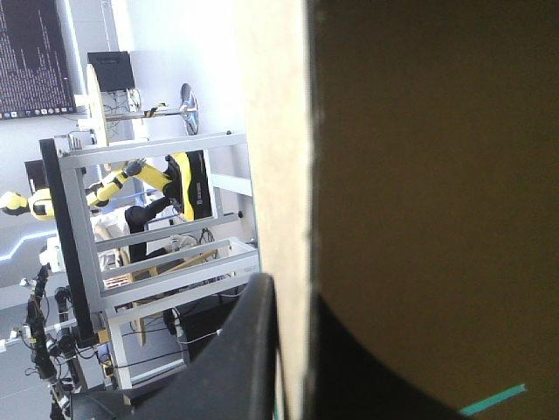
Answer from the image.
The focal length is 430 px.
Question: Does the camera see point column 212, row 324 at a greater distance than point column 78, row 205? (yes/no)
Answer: Yes

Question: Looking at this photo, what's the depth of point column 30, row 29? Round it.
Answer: I'd estimate 4.1 m.

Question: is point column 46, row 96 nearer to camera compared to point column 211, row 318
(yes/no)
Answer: No

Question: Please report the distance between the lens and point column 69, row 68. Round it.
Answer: Close to 4.3 m.

